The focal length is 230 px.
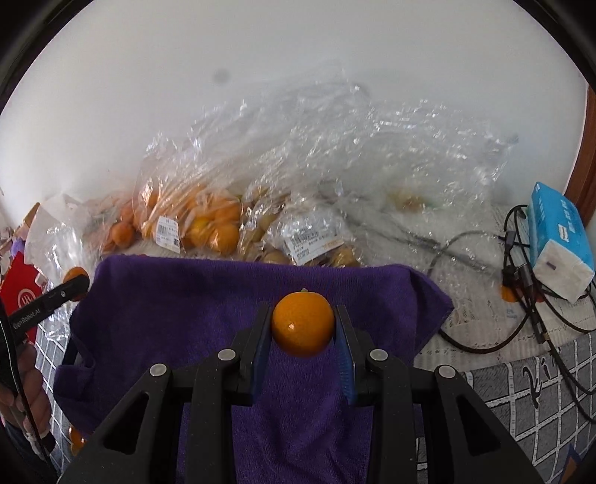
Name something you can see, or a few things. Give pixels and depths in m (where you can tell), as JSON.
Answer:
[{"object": "blue tissue pack", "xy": [559, 238]}, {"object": "smaller yellow-orange kumquat", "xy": [303, 323], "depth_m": 0.099}]

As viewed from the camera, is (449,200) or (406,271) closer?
(406,271)

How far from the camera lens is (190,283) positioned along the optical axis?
19.4 centimetres

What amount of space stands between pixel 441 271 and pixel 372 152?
12.3 cm

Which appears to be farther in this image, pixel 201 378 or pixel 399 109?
pixel 399 109

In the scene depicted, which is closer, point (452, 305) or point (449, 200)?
point (452, 305)

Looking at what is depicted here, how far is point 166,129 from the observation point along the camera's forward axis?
25.1 cm

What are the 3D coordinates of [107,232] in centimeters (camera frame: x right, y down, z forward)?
(-29.0, -3.0, 24.8)

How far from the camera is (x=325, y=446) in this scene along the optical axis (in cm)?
10.7

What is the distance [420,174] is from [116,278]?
350 millimetres

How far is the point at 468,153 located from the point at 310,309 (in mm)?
169

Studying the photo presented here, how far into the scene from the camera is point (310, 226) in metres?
0.190

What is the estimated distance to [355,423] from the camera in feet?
0.376

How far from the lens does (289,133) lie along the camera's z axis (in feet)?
0.685

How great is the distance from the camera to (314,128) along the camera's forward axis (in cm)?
20.0

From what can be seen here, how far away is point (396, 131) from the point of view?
15.8 centimetres

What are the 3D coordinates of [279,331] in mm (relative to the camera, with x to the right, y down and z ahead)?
(-10, 36, 100)

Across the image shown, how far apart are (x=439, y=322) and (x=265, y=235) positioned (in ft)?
0.534
